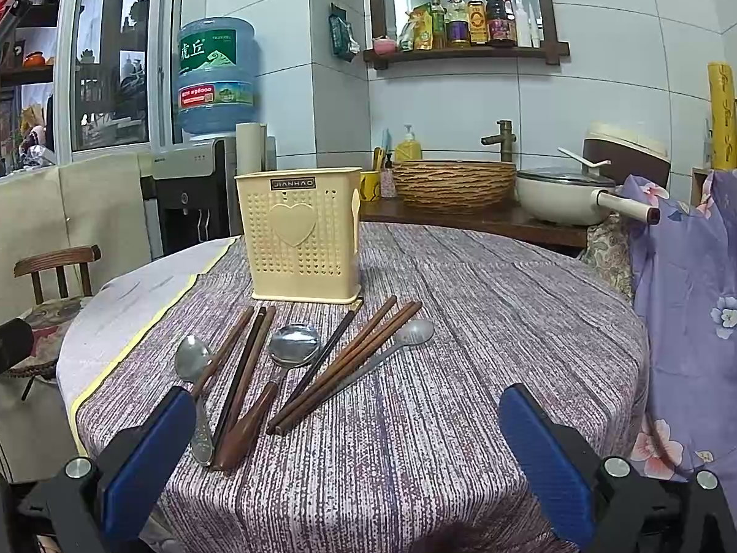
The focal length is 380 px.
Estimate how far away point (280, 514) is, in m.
0.17
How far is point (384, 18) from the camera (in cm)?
121.4
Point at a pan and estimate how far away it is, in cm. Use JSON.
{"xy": [560, 195], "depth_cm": 76.8}
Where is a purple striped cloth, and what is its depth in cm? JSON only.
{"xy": [438, 437], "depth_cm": 22.1}
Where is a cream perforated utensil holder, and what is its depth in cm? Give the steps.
Pixel: (306, 238)
Edge pixels: (245, 237), (359, 236)
Apparent span = sqrt((359 - 245)^2 + (237 - 236)^2) = 114 px
Real span: about 13.6 cm
Depth = focal length * real span / apparent span = 380 * 13.6 / 114 = 45.3 cm
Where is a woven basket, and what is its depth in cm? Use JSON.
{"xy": [453, 183], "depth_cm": 93.0}
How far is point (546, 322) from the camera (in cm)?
36.4
